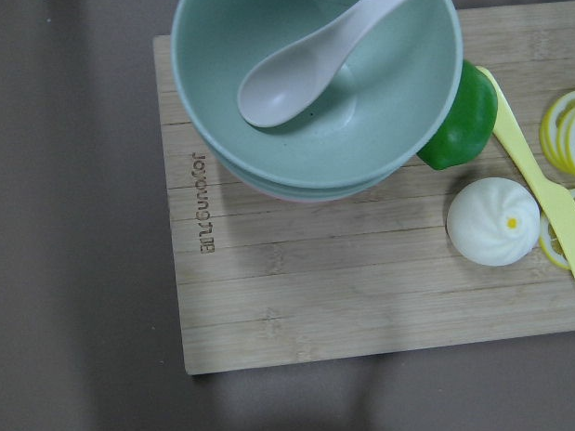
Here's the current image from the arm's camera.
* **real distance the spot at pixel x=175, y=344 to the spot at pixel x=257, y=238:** 10cm.
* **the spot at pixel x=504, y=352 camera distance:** 32cm.
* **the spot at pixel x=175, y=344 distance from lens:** 32cm.
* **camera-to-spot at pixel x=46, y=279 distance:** 31cm.
